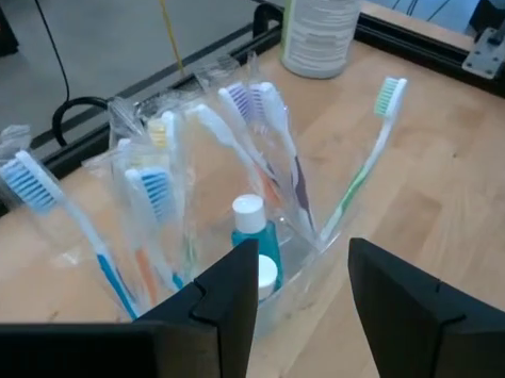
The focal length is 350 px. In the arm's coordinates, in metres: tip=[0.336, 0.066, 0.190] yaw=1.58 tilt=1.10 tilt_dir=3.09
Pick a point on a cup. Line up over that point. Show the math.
Cup: at (294, 265)
Where the gripper would land: below the picture
Error right in the picture ~ 0.033 m
Error up in the picture ~ 0.107 m
Picture right, in the arm's axes = (cos(yaw), sin(yaw)) = (cos(1.58), sin(1.58)) = (-0.009, 1.000)
Picture up, in the arm's axes = (-sin(yaw), cos(yaw)) = (-1.000, -0.009)
Move = error right * picture right + error up * picture up = 0.033 * (-0.009, 1.000) + 0.107 * (-1.000, -0.009) = (-0.107, 0.032) m
New position = tip + move = (0.336, 0.066) + (-0.107, 0.032) = (0.229, 0.098) m
Distance to move = sqrt((-0.107)**2 + 0.032**2) = 0.112 m
Lined up before moving (within 0.02 m)? 0.112 >= 0.02, so no
